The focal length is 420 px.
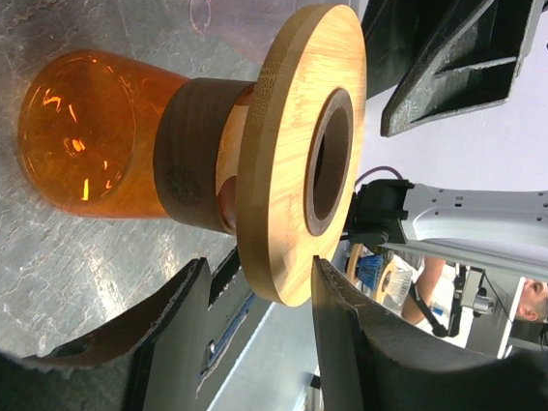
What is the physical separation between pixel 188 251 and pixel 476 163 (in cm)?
66.3

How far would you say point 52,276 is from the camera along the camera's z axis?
8.92 inches

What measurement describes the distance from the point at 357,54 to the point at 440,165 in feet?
2.401

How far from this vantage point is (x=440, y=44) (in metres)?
0.201

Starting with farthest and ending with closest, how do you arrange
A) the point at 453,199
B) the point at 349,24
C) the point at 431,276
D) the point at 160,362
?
1. the point at 431,276
2. the point at 453,199
3. the point at 349,24
4. the point at 160,362

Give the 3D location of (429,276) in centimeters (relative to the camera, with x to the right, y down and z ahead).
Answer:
(59.0, 26.9, 159.5)

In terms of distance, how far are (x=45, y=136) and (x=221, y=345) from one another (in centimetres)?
31.5

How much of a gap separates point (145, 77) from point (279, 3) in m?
0.282

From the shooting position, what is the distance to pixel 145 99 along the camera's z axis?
0.598 feet

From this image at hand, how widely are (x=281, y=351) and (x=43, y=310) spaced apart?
49.0 cm

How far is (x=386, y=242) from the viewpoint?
561 millimetres

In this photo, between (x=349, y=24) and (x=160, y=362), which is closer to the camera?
(x=160, y=362)

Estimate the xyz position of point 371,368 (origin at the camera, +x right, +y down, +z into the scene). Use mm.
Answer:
(15, 26, 66)

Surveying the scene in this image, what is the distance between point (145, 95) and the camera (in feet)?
0.603

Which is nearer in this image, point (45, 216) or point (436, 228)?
point (45, 216)

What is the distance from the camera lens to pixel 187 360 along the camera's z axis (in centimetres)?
10.3

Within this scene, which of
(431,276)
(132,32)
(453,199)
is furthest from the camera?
(431,276)

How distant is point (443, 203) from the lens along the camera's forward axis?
0.530m

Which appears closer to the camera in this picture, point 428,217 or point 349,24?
point 349,24

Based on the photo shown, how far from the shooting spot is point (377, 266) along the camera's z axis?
3.299 feet

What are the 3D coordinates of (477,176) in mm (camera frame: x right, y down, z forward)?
(397, -56, 823)

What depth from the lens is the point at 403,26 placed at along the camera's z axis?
9.46 inches

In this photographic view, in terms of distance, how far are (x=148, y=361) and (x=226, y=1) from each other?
0.329m
